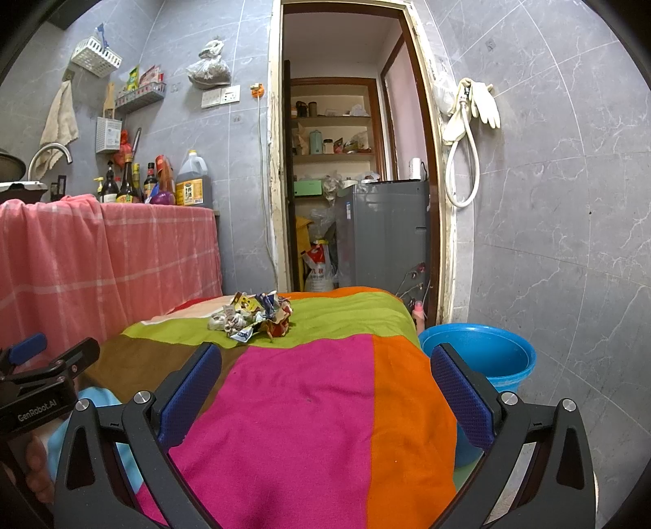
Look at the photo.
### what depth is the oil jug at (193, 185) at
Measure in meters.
Roughly 0.780 m.

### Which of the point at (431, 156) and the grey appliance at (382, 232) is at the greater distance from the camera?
Farther: the grey appliance at (382, 232)

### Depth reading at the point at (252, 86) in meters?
The camera is 0.776 m from the point at (252, 86).

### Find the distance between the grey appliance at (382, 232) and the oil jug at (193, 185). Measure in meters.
~0.959 m

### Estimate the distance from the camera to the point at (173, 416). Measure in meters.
0.062 m, roughly.

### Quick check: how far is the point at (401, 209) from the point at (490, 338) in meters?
They're about 0.956 m apart.

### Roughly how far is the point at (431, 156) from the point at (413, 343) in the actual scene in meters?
About 0.976 m, straight-line.

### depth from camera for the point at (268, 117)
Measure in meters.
That's 0.832 m.

